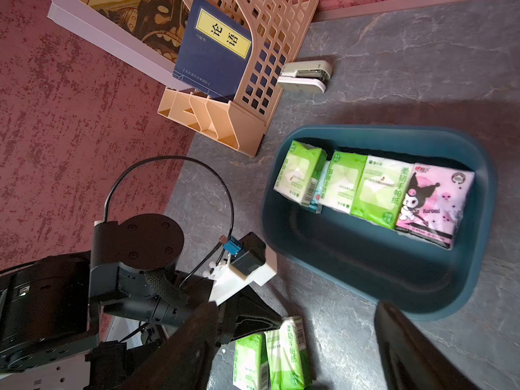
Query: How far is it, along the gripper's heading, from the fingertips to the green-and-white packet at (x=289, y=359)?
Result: 10.5 centimetres.
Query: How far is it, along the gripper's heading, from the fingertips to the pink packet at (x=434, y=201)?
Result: 13.0 centimetres.
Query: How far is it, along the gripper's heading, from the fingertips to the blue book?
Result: 40.0 centimetres.
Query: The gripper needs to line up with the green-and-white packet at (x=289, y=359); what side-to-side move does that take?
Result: 0.6 centimetres to the left.
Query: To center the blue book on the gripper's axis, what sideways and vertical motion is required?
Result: 14.4 centimetres to the left and 12.5 centimetres up.
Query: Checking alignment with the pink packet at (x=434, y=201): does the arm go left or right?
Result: Right.
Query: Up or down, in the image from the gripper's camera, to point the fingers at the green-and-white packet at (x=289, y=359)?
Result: Down.
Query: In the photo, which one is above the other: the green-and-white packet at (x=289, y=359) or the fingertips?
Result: The fingertips.
